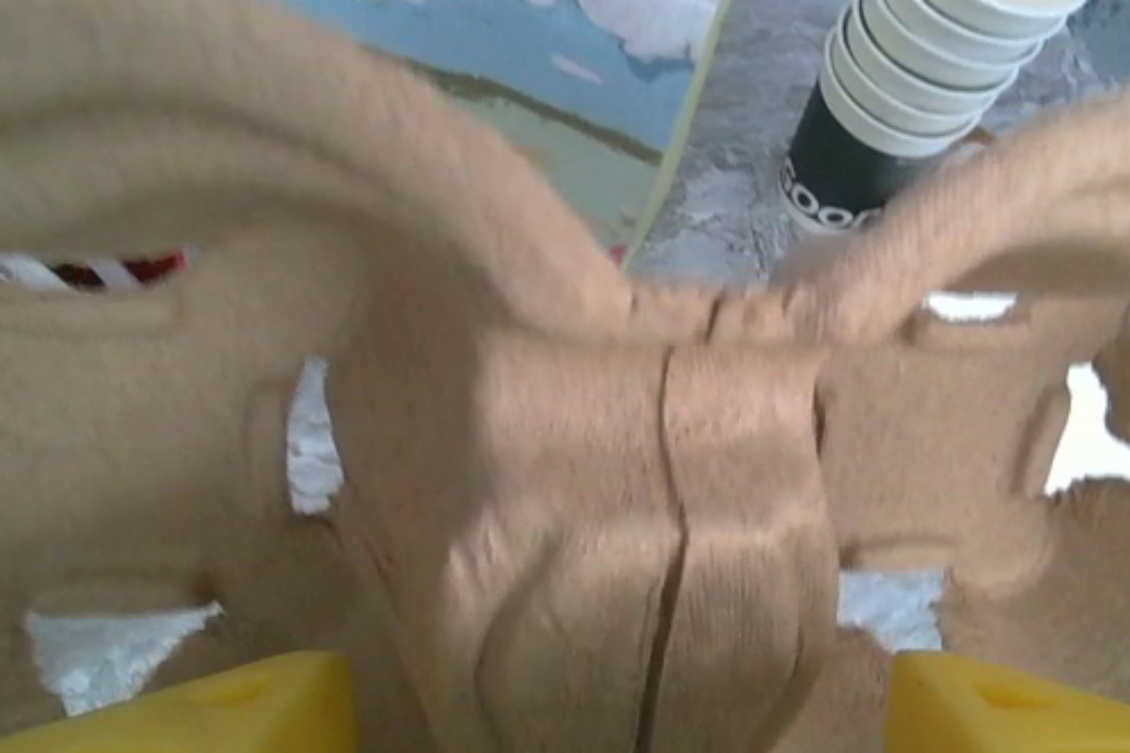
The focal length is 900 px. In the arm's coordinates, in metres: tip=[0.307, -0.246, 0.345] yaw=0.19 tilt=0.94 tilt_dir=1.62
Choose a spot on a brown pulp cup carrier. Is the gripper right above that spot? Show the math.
Brown pulp cup carrier: at (619, 478)
Spot straight below the gripper: (619, 701)
Gap right in the image ≈ -0.006 m
Gap up in the image ≈ 0.012 m
Image right, in the arm's axes = (cos(yaw), sin(yaw)) = (cos(0.19), sin(0.19)) = (0.982, 0.189)
Image up, in the arm's axes = (-sin(yaw), cos(yaw)) = (-0.189, 0.982)
Move = gap right · image right + gap up · image up = -0.006 · (0.982, 0.189) + 0.012 · (-0.189, 0.982) = (-0.008, 0.011) m
Goal = tip + move = (0.307, -0.246) + (-0.008, 0.011) = (0.299, -0.235) m
Distance to move = √((-0.008)² + 0.011²) = 0.014 m
Lined up (within 0.02 m)? 0.014 < 0.02, so yes
